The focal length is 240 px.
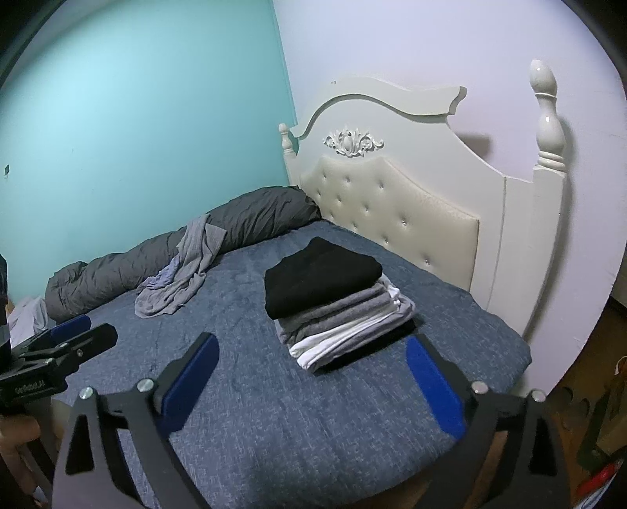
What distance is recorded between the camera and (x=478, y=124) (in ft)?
1.32

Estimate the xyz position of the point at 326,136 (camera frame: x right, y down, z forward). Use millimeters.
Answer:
(57, -547, 908)

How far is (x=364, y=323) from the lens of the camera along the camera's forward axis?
17.90 inches

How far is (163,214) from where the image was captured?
4.097 ft

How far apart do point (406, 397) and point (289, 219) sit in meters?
0.96

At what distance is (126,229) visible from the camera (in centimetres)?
116.4

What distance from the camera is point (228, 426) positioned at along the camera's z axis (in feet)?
1.26

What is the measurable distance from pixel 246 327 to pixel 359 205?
0.59 metres

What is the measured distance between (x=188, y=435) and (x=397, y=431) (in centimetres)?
41.8

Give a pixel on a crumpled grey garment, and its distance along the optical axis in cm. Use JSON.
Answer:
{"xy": [176, 282], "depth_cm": 94.0}

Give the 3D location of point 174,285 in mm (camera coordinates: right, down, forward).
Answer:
(-604, 87, 926)

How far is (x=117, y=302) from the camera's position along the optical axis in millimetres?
915

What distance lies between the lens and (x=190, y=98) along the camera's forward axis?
1045 millimetres

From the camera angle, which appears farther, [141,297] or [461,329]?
[141,297]

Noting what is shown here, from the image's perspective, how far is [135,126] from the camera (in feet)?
3.14

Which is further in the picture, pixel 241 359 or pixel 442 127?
pixel 241 359

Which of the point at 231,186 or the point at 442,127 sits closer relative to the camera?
the point at 442,127

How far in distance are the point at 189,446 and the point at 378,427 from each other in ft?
1.24
